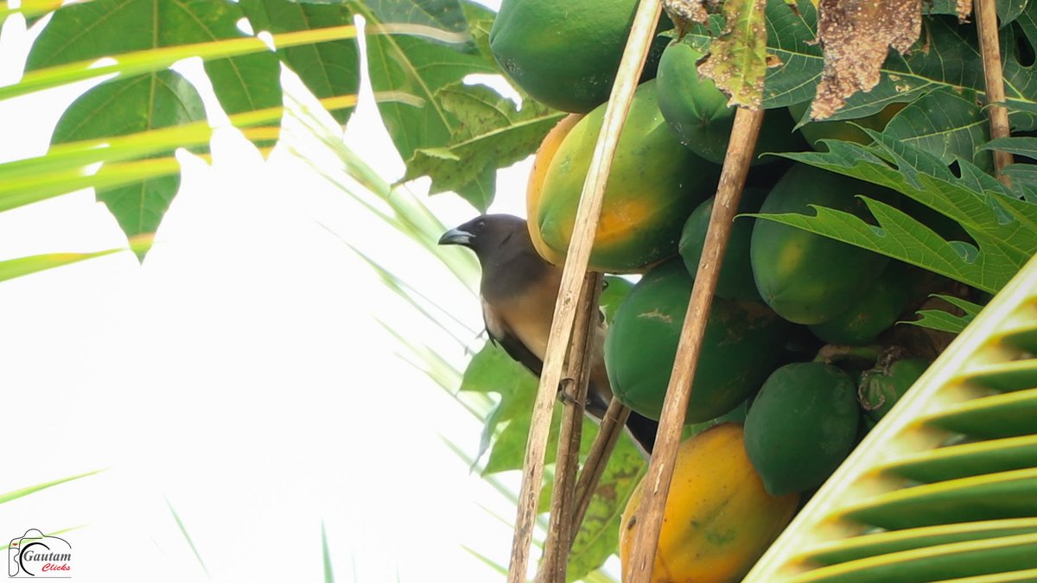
> Please tell me the depth of the bird as seen from the camera. (in metres) Round it. Reply in plain English.
The distance between the lens and the bird is 1.2 m.
